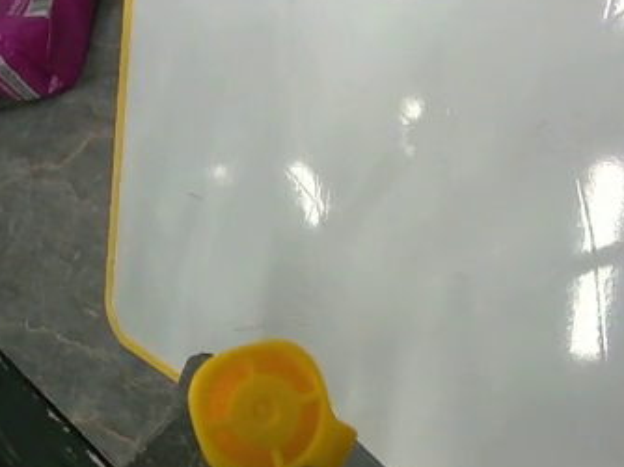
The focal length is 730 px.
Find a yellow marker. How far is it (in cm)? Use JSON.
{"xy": [265, 425], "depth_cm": 8.8}
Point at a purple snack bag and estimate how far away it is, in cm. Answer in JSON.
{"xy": [4, 21], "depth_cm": 56.8}
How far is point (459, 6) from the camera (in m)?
0.243
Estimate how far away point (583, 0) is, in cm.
21.8
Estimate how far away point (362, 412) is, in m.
0.313
